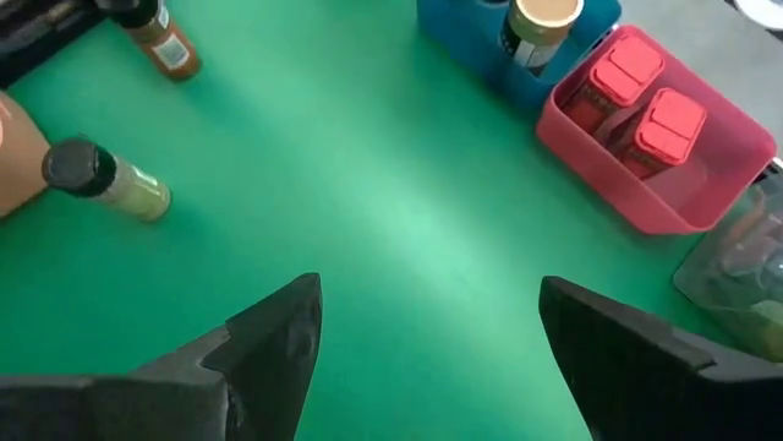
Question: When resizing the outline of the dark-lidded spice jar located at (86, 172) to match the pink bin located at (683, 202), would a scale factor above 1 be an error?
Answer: no

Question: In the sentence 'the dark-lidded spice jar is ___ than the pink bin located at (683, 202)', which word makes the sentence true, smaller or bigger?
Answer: smaller

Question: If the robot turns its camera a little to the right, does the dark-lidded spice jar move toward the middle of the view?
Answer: no

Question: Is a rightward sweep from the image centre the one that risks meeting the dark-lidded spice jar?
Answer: no

